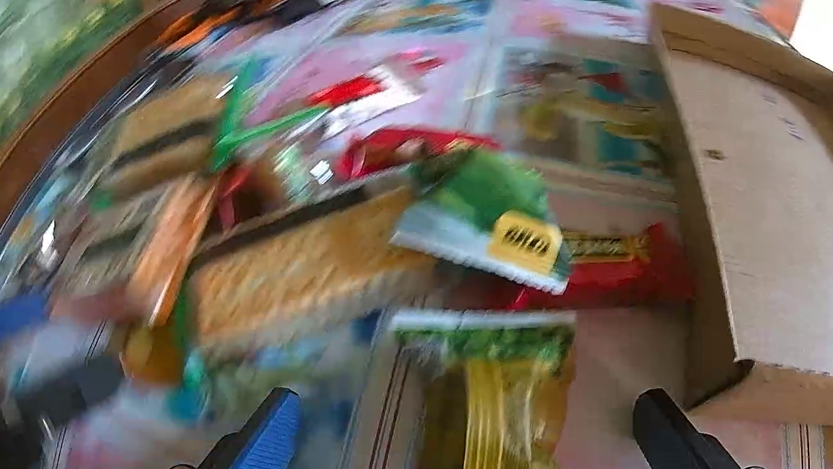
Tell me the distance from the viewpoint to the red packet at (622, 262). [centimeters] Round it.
It's 12 cm away.
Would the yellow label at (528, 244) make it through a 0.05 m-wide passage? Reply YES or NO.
YES
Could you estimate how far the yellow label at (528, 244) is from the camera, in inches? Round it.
Looks like 4 in.
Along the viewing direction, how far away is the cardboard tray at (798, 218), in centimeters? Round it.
The depth is 15 cm.
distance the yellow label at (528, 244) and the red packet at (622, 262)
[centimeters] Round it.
Just about 4 cm.
